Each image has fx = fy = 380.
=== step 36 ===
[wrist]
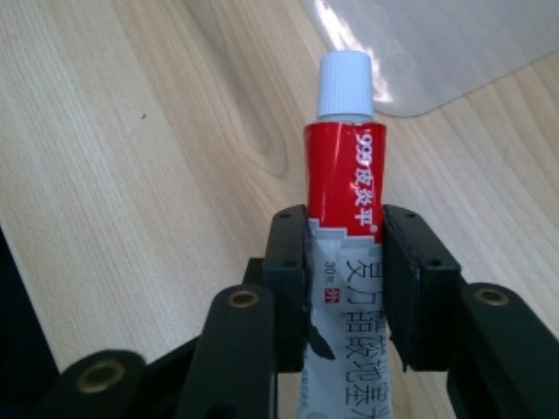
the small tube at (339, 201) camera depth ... 9.0 centimeters
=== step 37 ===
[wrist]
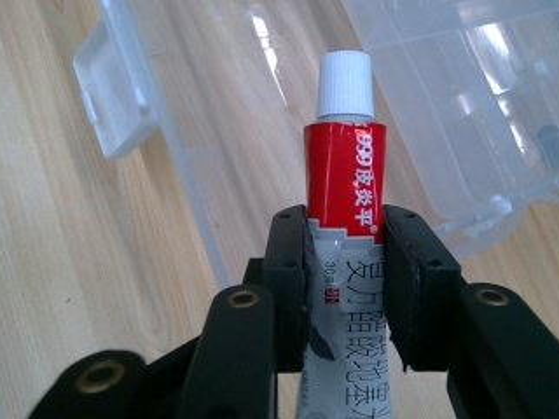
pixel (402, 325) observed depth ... 8.0 centimeters
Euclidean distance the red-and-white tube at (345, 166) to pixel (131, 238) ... 21.7 centimeters
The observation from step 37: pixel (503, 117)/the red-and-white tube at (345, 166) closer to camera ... the red-and-white tube at (345, 166)
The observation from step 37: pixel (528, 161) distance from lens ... 34.7 centimeters
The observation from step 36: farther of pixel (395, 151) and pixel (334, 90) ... pixel (395, 151)
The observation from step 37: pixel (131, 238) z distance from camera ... 27.0 centimeters
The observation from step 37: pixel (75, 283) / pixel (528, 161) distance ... 39.6 centimeters
